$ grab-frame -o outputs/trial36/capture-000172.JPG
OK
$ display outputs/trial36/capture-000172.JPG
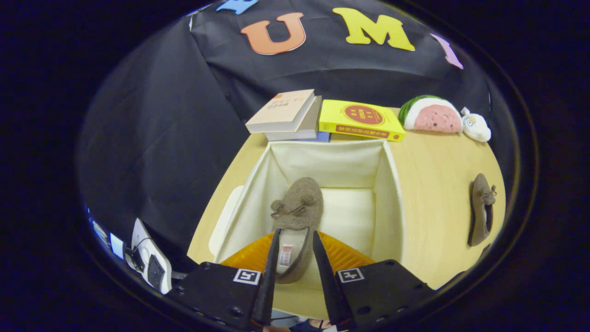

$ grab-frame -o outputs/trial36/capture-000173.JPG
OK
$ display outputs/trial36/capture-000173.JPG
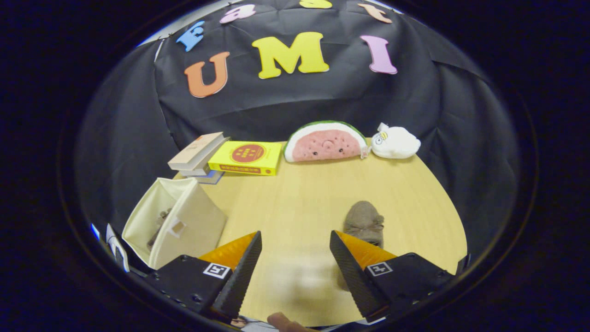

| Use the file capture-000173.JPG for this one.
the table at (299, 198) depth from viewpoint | 40.8 centimetres |
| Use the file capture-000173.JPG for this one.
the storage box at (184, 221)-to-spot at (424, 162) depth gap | 62.7 centimetres |
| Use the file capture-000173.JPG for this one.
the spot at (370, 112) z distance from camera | 69.9 centimetres |
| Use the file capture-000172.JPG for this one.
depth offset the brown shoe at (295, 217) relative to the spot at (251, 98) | -53.4 centimetres |
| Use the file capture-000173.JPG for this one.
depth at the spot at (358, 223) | 25.7 centimetres |
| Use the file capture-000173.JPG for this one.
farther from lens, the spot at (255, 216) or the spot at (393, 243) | the spot at (255, 216) |
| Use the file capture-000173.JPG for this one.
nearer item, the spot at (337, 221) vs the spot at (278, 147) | the spot at (337, 221) |
